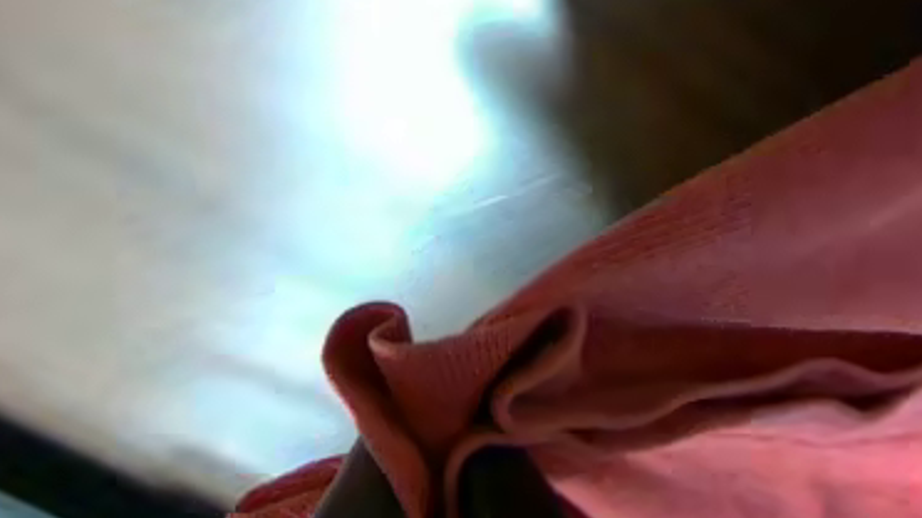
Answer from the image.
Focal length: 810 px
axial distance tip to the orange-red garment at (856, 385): 3.5 centimeters
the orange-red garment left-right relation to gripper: Right
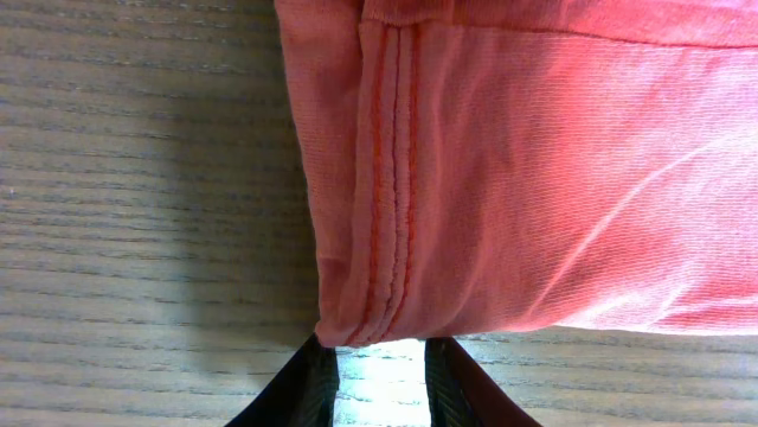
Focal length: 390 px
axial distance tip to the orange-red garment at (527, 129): 1.0 centimeters
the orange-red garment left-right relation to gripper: Right
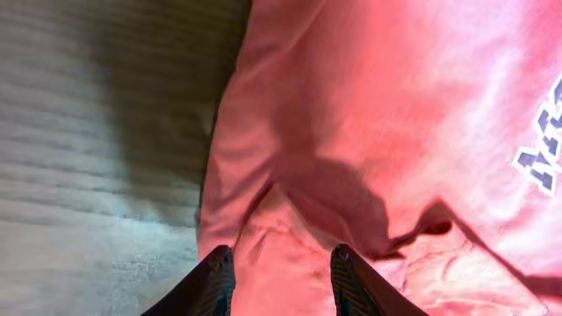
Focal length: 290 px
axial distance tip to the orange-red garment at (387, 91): 4.3 centimeters
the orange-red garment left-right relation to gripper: Right
